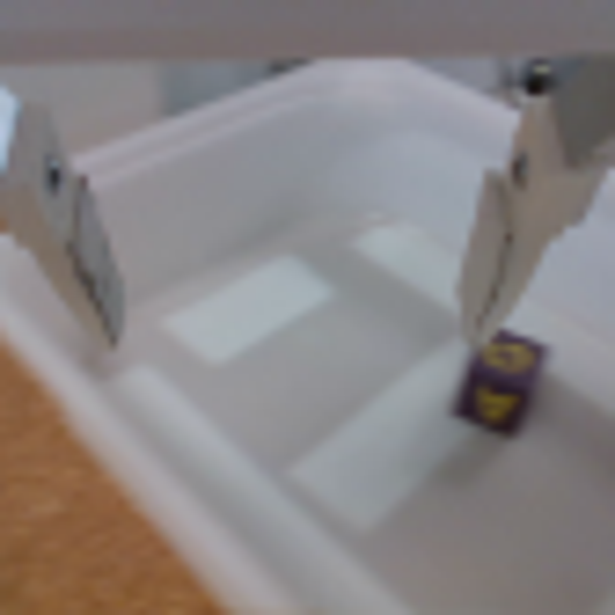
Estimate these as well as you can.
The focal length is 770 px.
- dist the spot at pixel (457,582) to the spot at pixel (215,311)? Report lengths in inches. Digits only.
= 8.1
- Now determine: the spot at pixel (62,567) or the spot at pixel (457,311), which is farther from the camera?
= spot at pixel (457,311)
- Is the spot at pixel (530,340) or is the spot at pixel (508,325) the farther one from the camera?
= spot at pixel (508,325)
